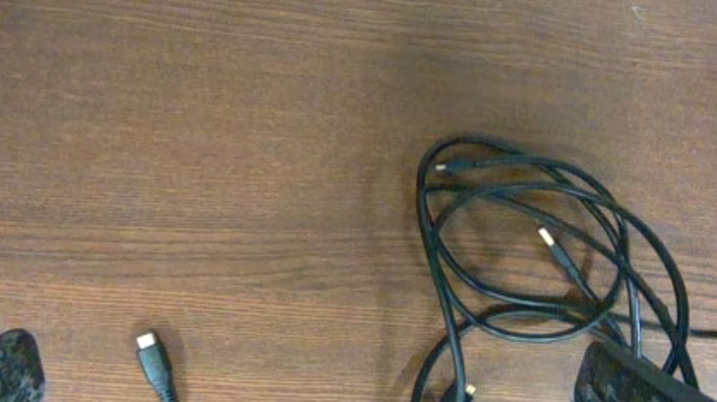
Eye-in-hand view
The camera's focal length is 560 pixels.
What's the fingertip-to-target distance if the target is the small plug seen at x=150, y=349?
Something like 26.8cm.
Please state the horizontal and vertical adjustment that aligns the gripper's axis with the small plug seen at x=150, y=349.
Go 10.1cm to the left and 17.0cm down.
